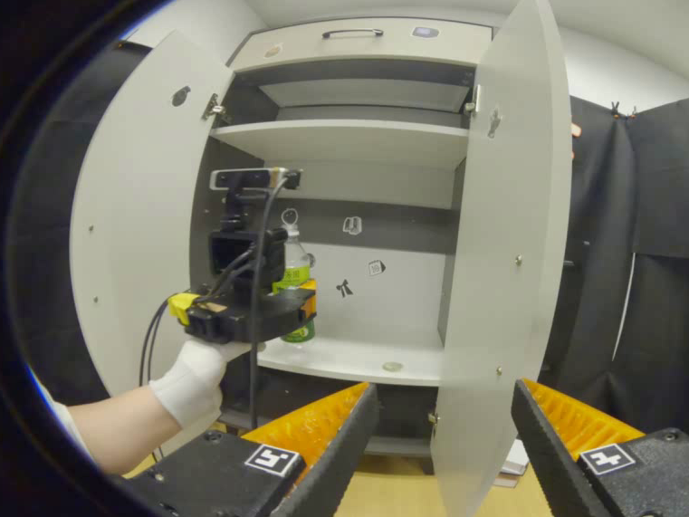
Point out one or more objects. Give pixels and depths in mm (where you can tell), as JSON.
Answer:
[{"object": "coaster", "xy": [392, 366], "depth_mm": 476}, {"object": "shelf", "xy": [351, 359], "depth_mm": 508}, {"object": "bottle", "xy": [296, 278]}]

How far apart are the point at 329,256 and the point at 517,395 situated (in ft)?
1.984

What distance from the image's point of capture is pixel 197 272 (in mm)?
515

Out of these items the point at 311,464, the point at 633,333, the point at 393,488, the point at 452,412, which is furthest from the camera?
the point at 633,333

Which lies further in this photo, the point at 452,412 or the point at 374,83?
the point at 374,83

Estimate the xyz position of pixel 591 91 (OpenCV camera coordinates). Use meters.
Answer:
(0.960, -0.887, 0.703)

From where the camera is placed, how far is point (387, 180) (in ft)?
2.136

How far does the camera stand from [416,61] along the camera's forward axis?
1.313 feet

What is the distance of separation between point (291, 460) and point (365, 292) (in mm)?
619

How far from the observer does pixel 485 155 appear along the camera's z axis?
0.291 meters

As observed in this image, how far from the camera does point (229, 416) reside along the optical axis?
55.1cm

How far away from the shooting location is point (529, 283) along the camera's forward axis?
0.513 feet

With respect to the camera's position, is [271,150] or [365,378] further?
[271,150]

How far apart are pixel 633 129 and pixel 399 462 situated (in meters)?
1.615

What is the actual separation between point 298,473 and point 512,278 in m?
0.196

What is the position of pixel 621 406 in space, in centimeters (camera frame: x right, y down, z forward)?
(100.4, 67.2, 57.5)

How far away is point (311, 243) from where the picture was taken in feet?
2.311

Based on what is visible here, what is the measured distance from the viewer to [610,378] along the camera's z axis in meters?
0.693
